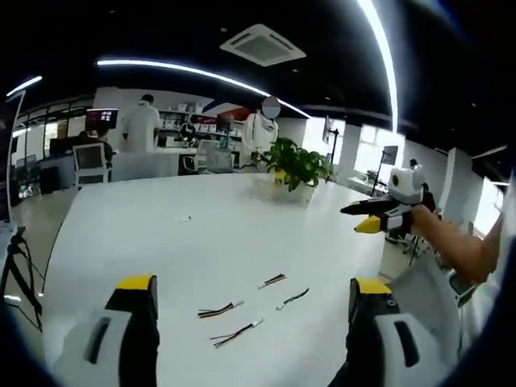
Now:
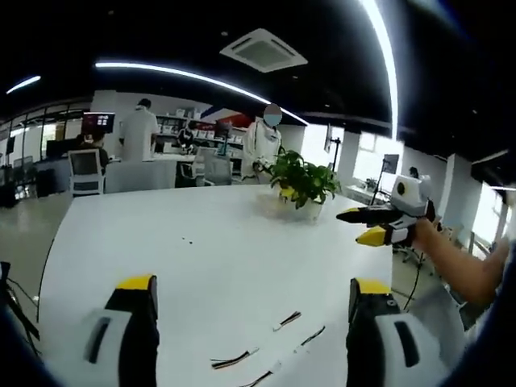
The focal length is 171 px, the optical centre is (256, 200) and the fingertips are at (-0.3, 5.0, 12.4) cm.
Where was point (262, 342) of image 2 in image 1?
[246, 296]
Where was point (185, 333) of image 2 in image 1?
[178, 288]
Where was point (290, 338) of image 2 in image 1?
[273, 296]
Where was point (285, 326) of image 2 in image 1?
[270, 285]
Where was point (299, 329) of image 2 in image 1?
[282, 289]
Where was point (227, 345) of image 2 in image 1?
[214, 297]
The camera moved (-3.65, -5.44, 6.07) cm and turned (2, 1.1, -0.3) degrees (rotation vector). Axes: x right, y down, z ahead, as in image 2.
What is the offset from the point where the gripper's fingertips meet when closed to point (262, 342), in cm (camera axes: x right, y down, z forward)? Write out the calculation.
Match in image 1: (246, 296)
Lens distortion: too large to triangulate
Estimated depth ≈ 22.7 cm
Right of the camera ≈ 1.1 cm
Down from the camera ≈ 25.3 cm
From the fingertips = (right, down, depth) - fingertips = (1.1, 25.3, 22.7) - (-0.3, 5.0, 12.4) = (1.4, 20.3, 10.3) cm
Is that point where the fingertips would close? no
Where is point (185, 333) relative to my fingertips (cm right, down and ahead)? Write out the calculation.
Match in image 1: (178, 288)
Lens distortion: too large to triangulate
Estimated depth ≈ 21.2 cm
Right of the camera ≈ -12.3 cm
Down from the camera ≈ 23.3 cm
From the fingertips = (right, down, depth) - fingertips = (-12.3, 23.3, 21.2) - (-0.3, 5.0, 12.4) = (-12.0, 18.3, 8.8) cm
Is that point where the fingertips would close? no
